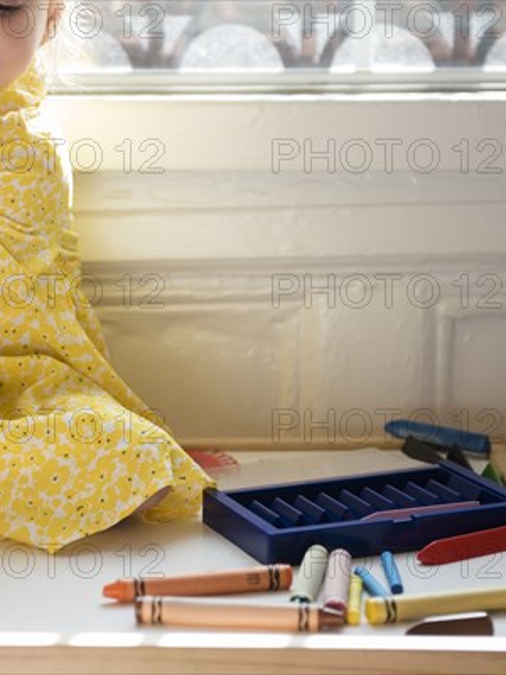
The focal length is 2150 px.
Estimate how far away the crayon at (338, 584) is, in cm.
122.0
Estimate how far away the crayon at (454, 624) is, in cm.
116.7
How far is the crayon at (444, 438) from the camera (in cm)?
148.3
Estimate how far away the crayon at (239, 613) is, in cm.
116.8
